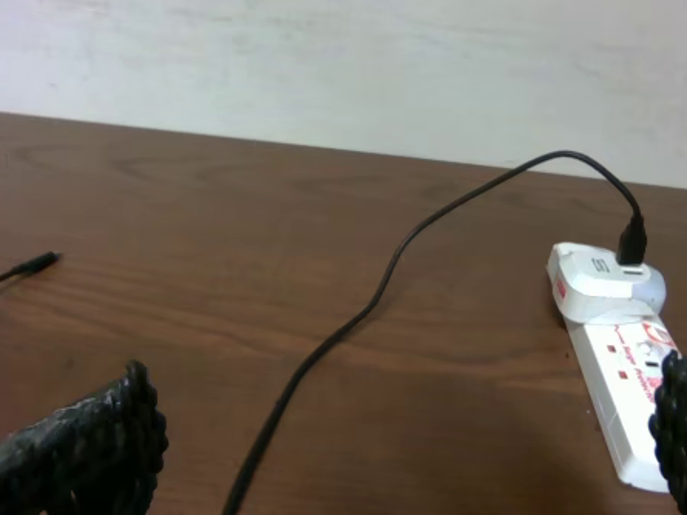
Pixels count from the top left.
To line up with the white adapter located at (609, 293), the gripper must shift right.
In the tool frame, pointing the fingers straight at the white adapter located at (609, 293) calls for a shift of 13.4 cm to the right and 9.8 cm down.
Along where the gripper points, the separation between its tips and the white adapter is 20.9 cm.
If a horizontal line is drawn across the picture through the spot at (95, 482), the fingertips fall above it.
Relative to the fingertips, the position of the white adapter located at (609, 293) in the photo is higher.
